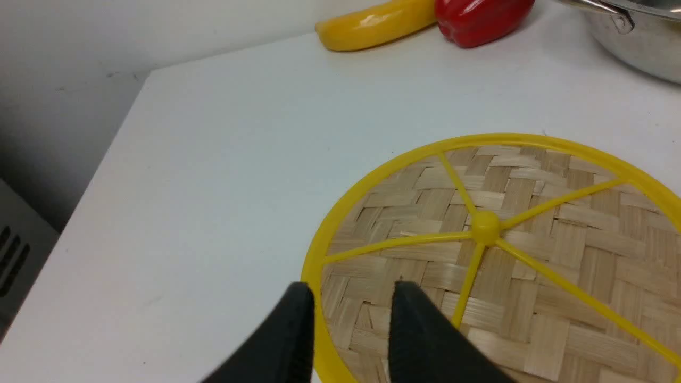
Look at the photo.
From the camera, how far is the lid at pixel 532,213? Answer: 27.5 centimeters
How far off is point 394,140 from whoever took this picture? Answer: 39.1 centimeters
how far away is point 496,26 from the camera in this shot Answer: 44.2 centimeters
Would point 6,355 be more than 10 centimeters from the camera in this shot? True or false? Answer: True
